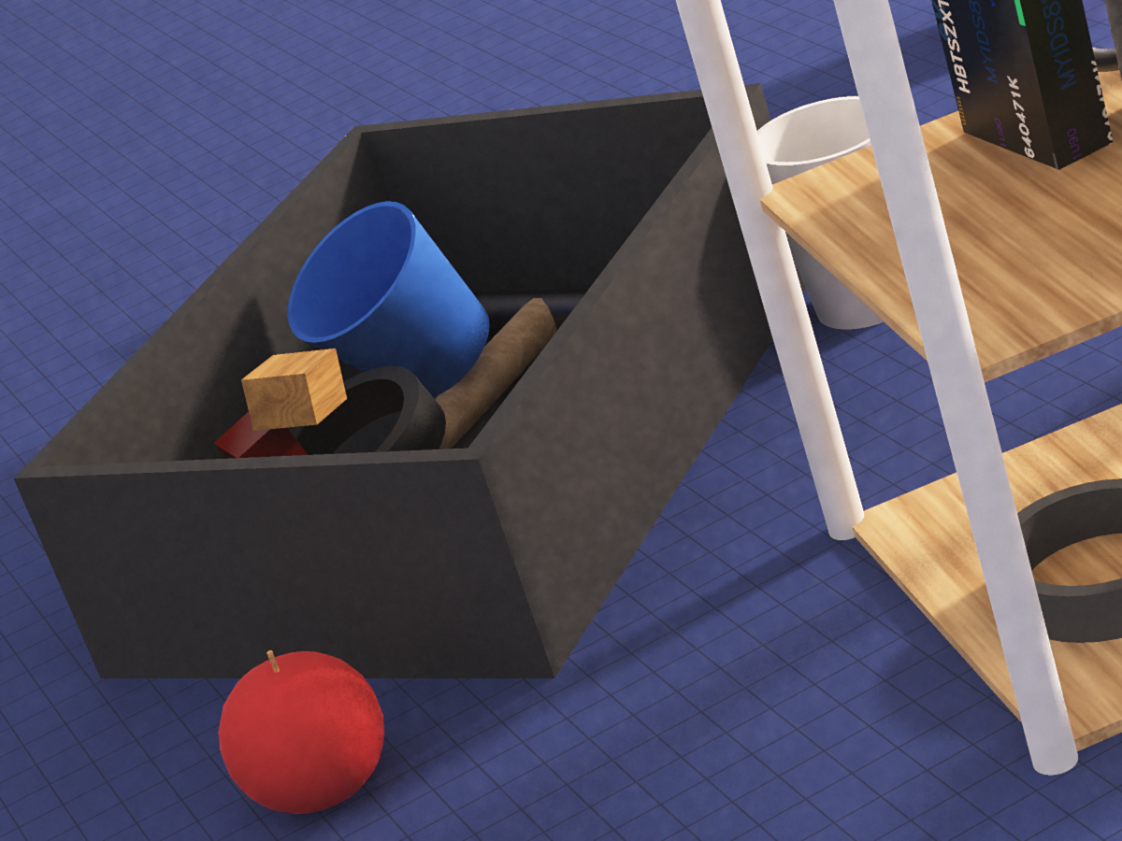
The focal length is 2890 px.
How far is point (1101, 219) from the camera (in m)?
1.17
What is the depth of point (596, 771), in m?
1.26
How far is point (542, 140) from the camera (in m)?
1.63
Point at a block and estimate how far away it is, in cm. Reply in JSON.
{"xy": [294, 390], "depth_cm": 142.6}
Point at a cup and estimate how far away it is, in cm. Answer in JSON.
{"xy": [409, 317], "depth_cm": 151.5}
